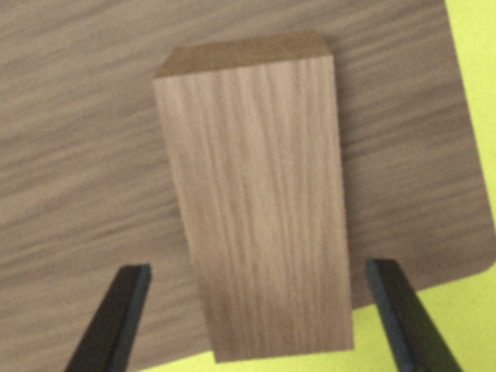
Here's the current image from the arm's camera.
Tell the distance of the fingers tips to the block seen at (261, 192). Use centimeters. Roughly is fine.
approx. 2 cm
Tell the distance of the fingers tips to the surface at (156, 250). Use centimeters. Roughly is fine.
approx. 8 cm
